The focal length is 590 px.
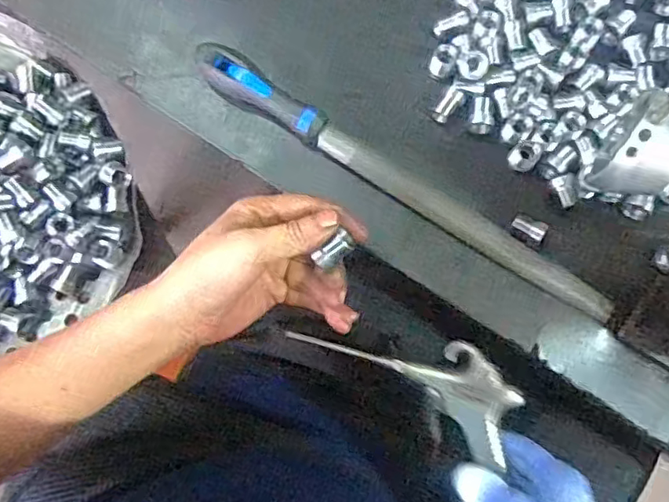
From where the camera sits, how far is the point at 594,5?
47.0cm

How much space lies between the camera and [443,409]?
41.4 centimetres

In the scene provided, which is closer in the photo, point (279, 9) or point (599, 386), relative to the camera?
point (599, 386)

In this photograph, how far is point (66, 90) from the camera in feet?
1.635

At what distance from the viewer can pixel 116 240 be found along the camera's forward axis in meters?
0.488

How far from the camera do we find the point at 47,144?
19.06 inches

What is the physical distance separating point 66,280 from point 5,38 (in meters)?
0.231

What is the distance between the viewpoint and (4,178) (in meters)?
0.468

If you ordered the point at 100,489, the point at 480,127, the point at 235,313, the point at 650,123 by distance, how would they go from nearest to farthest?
1. the point at 650,123
2. the point at 235,313
3. the point at 100,489
4. the point at 480,127

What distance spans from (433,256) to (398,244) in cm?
2.9

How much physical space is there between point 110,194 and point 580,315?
383mm

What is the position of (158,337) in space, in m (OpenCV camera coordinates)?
(-0.102, 0.050, 0.343)

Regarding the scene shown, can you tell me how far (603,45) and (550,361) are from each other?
24.8cm

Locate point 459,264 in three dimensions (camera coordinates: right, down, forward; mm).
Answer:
(96, 10, 452)

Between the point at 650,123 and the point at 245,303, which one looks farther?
the point at 245,303

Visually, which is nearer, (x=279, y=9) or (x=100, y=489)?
(x=100, y=489)

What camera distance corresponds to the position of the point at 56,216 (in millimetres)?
482

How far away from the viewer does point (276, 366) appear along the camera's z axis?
50.5 centimetres

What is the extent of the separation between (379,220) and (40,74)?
1.028ft

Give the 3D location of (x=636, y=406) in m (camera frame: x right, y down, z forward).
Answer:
(0.218, 0.112, 0.428)

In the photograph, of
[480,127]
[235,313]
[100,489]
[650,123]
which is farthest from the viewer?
[480,127]

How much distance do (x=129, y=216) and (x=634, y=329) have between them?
15.84 inches

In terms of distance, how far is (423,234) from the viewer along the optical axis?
1.486ft
